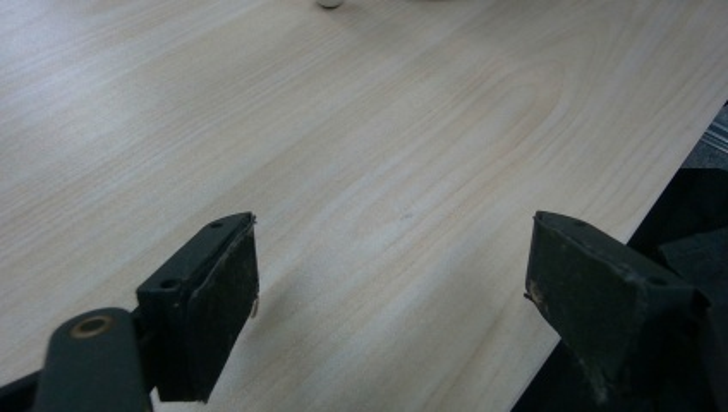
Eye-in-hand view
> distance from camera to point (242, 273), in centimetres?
8.4 cm
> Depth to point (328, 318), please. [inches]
4.4 in
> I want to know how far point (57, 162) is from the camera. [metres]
0.137 m
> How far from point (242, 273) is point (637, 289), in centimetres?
7.6 cm
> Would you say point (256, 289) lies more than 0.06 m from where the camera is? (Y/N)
Y
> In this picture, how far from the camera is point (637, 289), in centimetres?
6.1 cm
